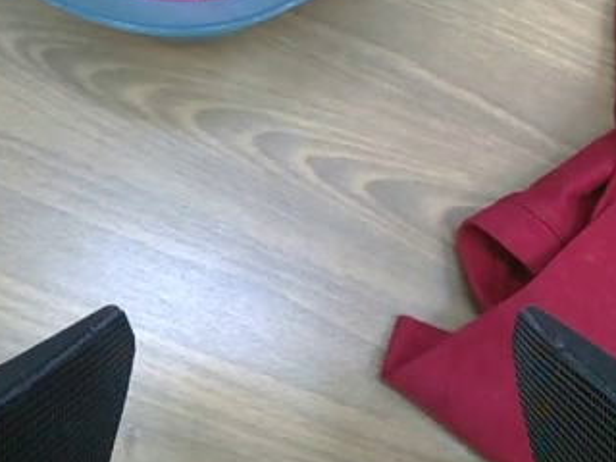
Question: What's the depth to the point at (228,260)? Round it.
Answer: I'd say 31 cm.

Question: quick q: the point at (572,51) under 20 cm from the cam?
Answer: no

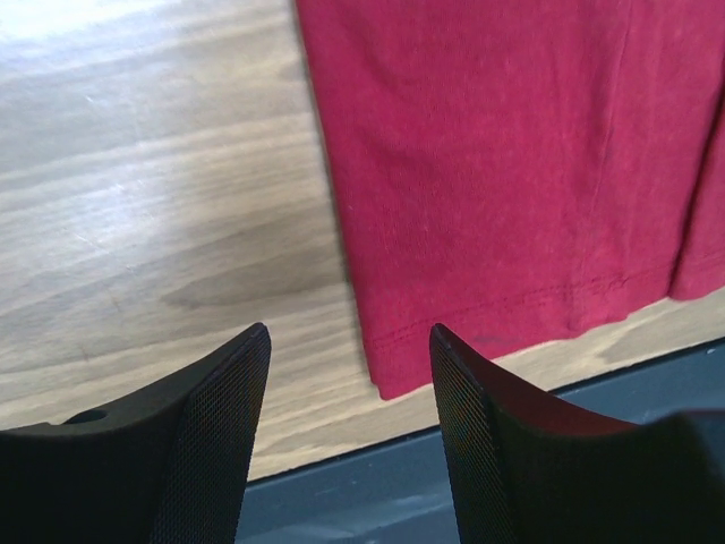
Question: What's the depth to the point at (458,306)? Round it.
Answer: I'd say 20 cm.

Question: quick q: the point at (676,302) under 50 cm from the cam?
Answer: yes

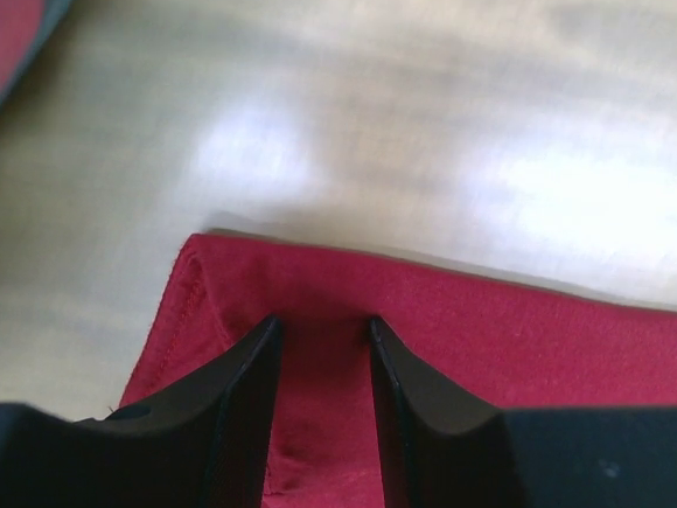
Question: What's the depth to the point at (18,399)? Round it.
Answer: I'd say 16 cm.

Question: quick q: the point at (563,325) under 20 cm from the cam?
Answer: yes

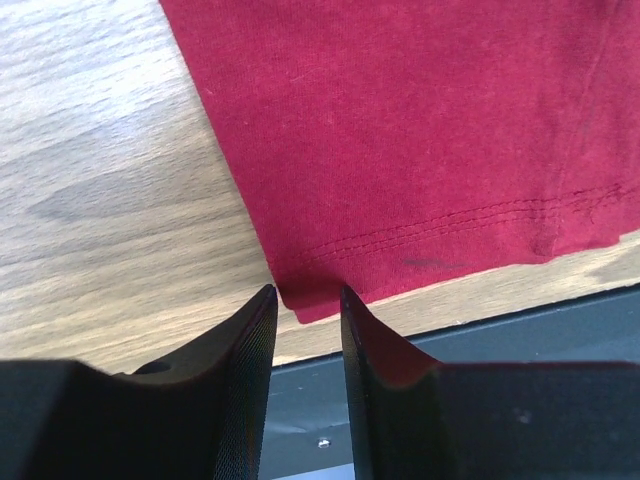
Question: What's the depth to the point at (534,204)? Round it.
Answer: I'd say 14 cm.

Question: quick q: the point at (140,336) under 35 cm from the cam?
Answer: yes

